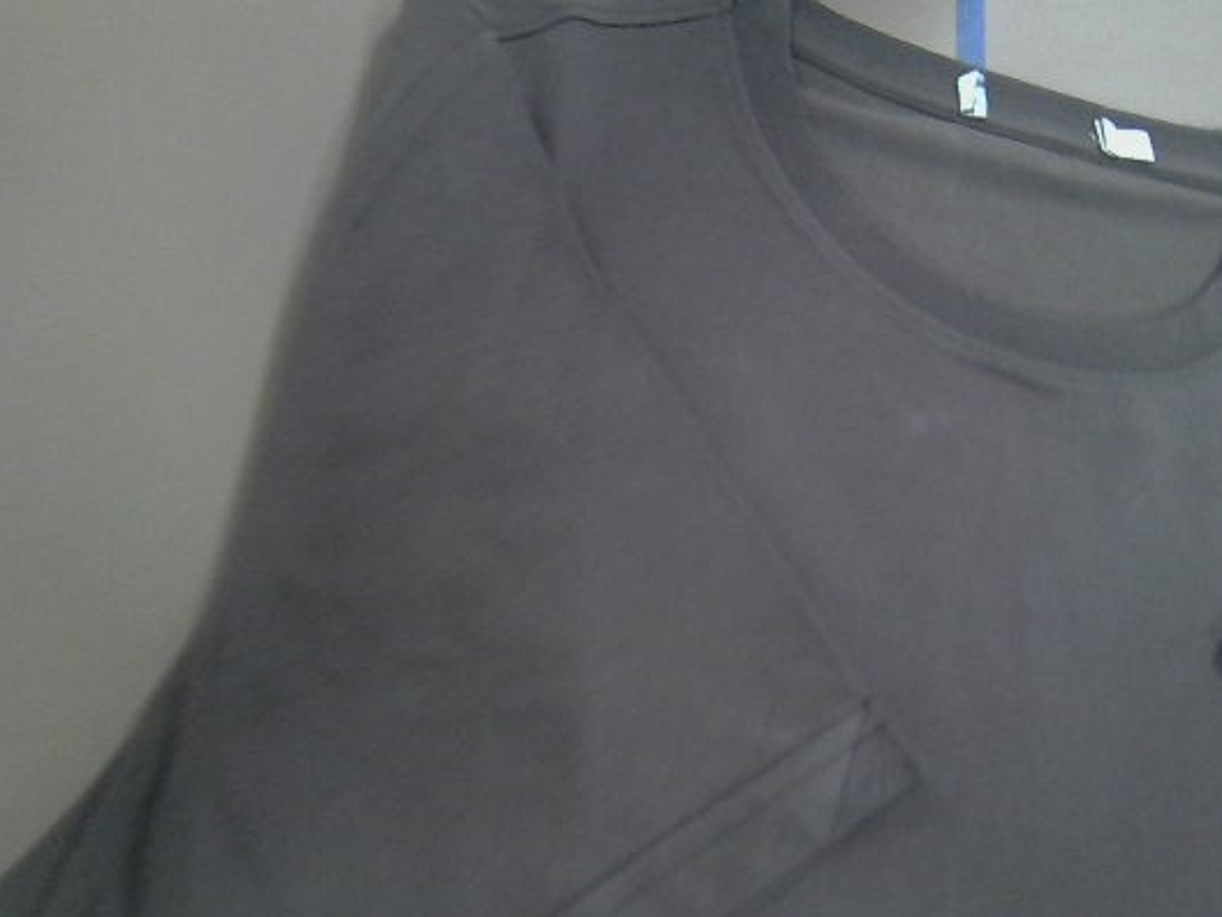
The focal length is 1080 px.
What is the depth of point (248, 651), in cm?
23.4
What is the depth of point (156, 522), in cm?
23.8
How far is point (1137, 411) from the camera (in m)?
0.315
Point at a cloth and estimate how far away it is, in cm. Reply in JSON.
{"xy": [774, 633], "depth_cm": 26.5}
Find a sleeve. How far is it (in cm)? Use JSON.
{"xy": [508, 714], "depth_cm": 24.3}
